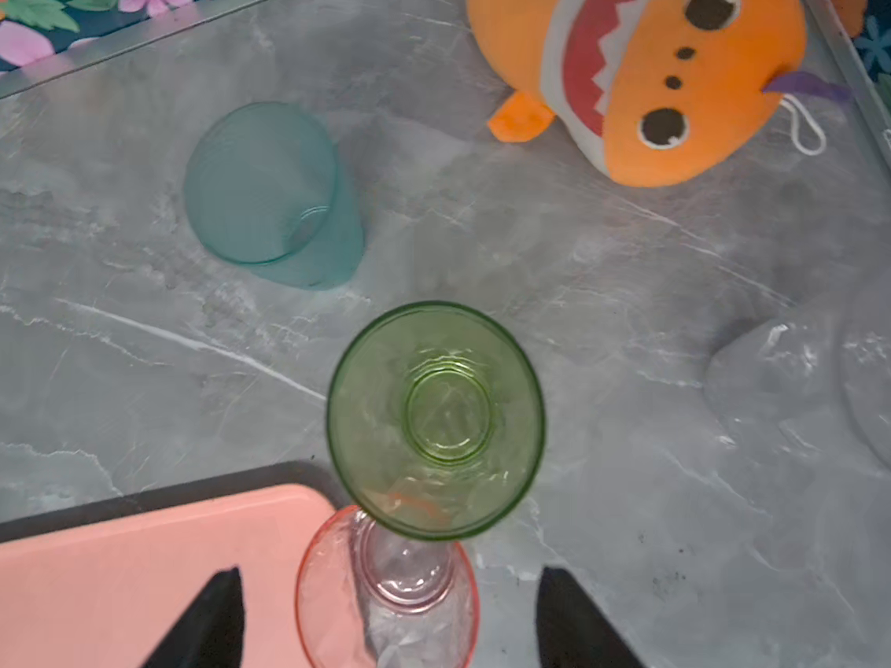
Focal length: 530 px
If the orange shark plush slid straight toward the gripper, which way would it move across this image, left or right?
left
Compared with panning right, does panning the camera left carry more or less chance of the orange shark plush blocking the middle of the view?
less
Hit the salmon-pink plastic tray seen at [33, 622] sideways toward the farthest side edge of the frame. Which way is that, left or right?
right
